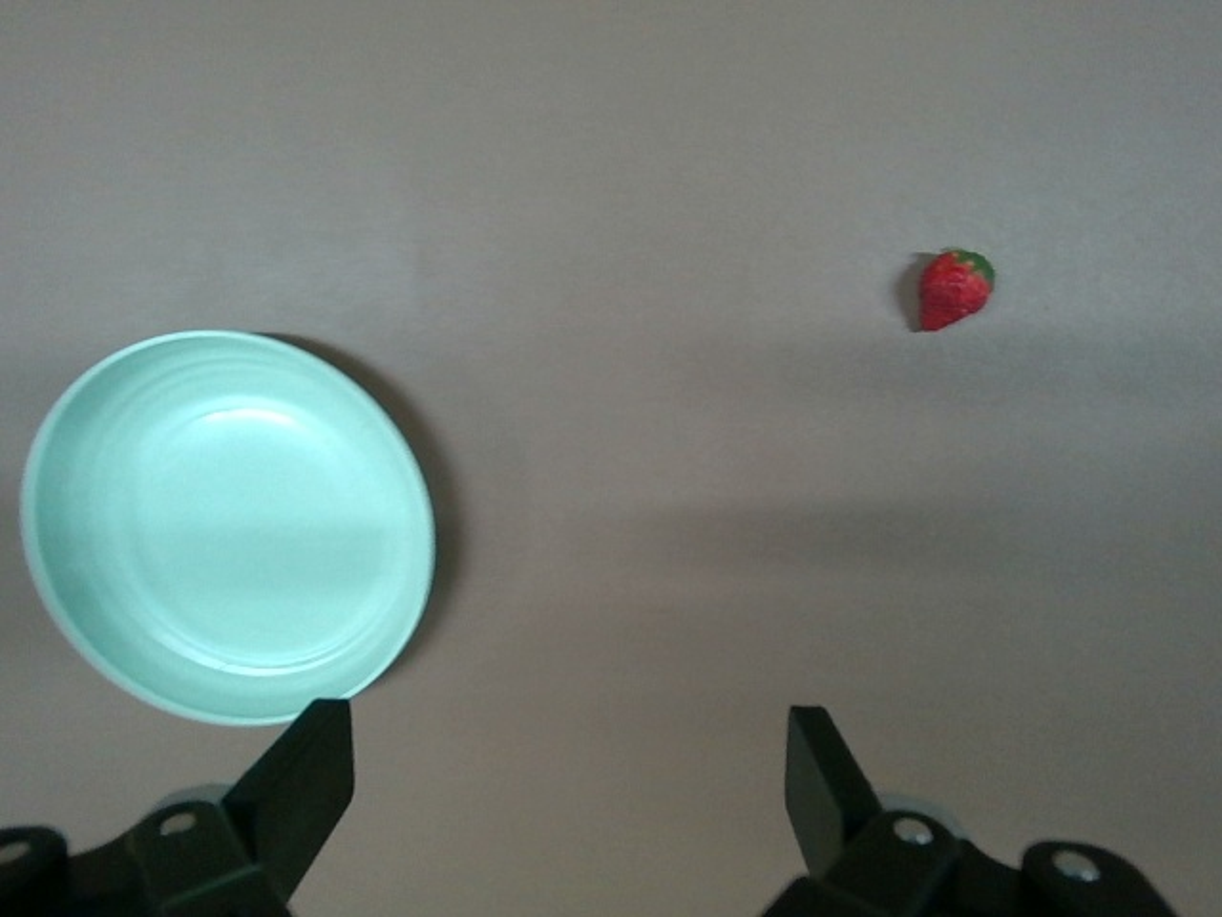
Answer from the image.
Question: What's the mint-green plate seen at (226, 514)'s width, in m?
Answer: The breadth of the mint-green plate seen at (226, 514) is about 0.199 metres.

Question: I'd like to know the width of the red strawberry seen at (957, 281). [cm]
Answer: The red strawberry seen at (957, 281) is roughly 3.0 centimetres across.

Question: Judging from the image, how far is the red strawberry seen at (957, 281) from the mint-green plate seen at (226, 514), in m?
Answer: A string stretched from the red strawberry seen at (957, 281) to the mint-green plate seen at (226, 514) would measure 0.373 metres.

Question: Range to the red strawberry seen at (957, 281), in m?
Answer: The camera sees the red strawberry seen at (957, 281) at a depth of 0.332 metres.

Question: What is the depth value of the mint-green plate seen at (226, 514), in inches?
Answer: The range from the camera to the mint-green plate seen at (226, 514) is 14.9 inches.

